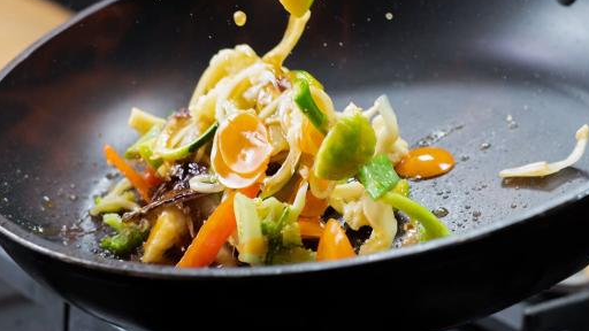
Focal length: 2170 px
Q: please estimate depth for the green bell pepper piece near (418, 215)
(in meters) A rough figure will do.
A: Approximately 0.74 meters
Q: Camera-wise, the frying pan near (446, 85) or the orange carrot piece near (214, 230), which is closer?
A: The orange carrot piece
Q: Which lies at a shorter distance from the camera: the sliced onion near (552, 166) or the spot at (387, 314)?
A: The spot at (387, 314)
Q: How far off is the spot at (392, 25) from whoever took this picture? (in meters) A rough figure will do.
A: Approximately 0.89 meters
